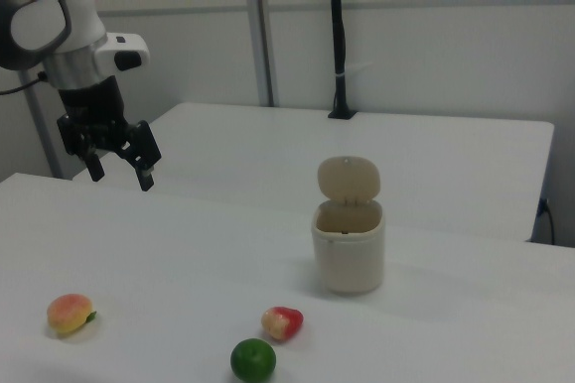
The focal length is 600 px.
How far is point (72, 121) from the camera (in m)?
0.788
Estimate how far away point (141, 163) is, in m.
0.824
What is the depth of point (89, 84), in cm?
75.6
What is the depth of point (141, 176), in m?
0.839
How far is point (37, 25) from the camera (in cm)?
63.9
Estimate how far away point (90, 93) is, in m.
0.755
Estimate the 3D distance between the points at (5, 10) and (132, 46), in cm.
17.1
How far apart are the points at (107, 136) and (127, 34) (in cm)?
13.5
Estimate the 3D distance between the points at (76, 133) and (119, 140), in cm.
9.4
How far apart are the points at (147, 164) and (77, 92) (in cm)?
12.5
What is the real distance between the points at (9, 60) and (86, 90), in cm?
14.4
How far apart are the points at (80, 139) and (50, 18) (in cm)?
24.8
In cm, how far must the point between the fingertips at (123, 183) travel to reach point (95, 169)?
4.8
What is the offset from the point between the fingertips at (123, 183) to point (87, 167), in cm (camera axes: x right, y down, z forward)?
-5.1, -2.3, -0.3
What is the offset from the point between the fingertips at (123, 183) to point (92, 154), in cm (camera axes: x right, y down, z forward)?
-4.4, -4.2, -0.3
